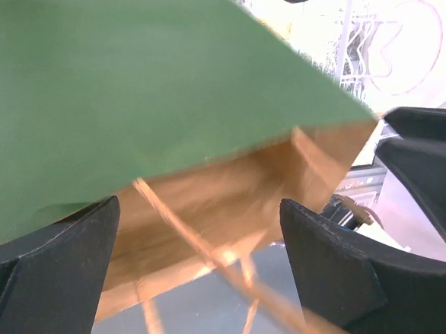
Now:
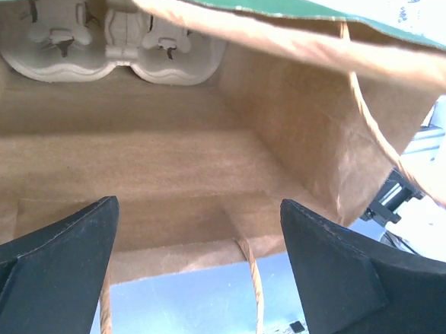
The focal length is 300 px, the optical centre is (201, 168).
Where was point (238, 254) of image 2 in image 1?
moved
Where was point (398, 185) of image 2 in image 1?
[351, 211]
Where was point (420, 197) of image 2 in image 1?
[370, 223]
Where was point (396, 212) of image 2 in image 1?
hidden
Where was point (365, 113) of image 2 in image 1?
moved
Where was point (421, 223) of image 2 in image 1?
hidden
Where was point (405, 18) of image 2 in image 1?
[350, 73]
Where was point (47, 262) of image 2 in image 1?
on the gripper
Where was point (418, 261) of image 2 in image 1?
on the gripper
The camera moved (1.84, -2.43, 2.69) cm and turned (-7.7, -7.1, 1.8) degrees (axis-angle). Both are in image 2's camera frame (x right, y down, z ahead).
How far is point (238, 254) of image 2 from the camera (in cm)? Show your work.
Match in image 1: it moved, so can't triangulate
Depth ≈ 15.3 cm
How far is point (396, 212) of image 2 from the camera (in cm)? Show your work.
Match in image 1: hidden, so can't triangulate
Depth ≈ 41.3 cm
